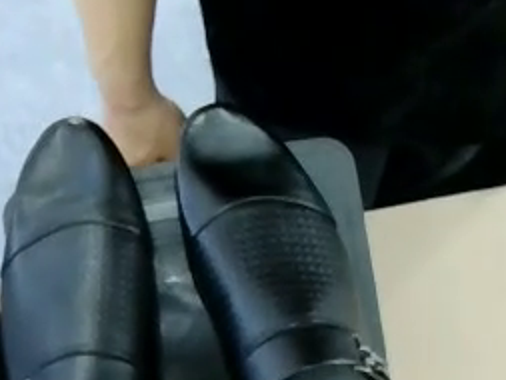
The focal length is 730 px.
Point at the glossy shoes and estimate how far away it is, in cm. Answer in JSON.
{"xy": [285, 331], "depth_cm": 34.4}
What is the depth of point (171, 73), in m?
1.57
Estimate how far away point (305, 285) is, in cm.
35.9
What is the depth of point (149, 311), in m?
0.38
